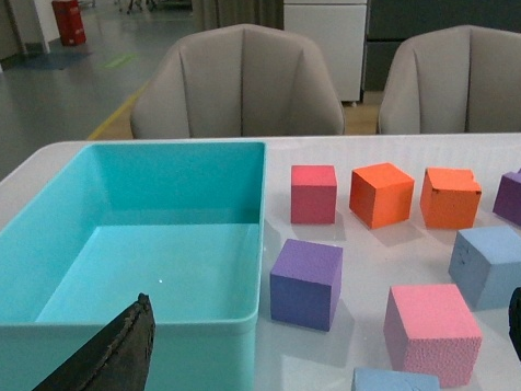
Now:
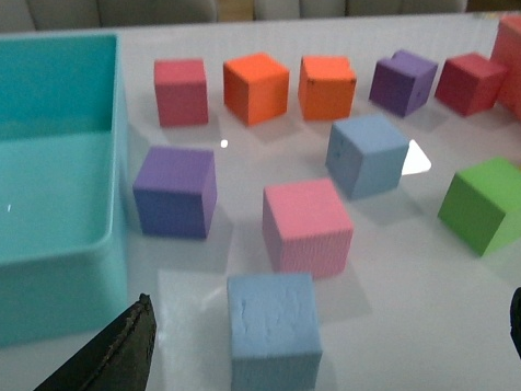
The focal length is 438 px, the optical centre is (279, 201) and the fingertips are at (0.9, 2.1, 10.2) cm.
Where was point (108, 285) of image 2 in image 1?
[244, 360]
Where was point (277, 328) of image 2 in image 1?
out of view
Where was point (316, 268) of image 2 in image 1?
[440, 375]
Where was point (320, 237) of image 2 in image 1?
[446, 342]
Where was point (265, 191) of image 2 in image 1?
[391, 289]
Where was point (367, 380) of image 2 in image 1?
out of view
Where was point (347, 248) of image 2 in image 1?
[474, 358]
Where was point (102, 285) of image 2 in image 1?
[239, 358]
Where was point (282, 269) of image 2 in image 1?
[407, 370]
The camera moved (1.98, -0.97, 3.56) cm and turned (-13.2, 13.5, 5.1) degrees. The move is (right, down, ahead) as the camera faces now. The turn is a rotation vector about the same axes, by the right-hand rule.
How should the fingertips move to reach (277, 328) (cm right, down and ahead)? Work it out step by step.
Same point in image 1: out of view, so can't triangulate
Depth by eye: about 27.4 cm
Right of the camera = (x - centre x) * depth / focal length = (277 - 279) * 27.4 / 438 = -0.1 cm
Down from the camera = (y - centre y) * depth / focal length = (328 - 201) * 27.4 / 438 = 7.9 cm
From the fingertips = (right, down, depth) - fingertips = (-0.1, 7.9, 27.4) - (0.9, 2.1, 10.2) = (-1.0, 5.8, 17.2) cm
Is that point where the fingertips would close? no
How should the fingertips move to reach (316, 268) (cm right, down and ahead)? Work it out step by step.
Same point in image 1: (440, 375)
Lens distortion: small, but the shift is too small to rely on once the turn is undone
Depth by eye: about 36.3 cm
Right of the camera = (x - centre x) * depth / focal length = (316 - 279) * 36.3 / 438 = 3.1 cm
Down from the camera = (y - centre y) * depth / focal length = (268 - 201) * 36.3 / 438 = 5.6 cm
From the fingertips = (right, down, depth) - fingertips = (3.1, 5.6, 36.3) - (0.9, 2.1, 10.2) = (2.2, 3.5, 26.1) cm
Is that point where the fingertips would close? no
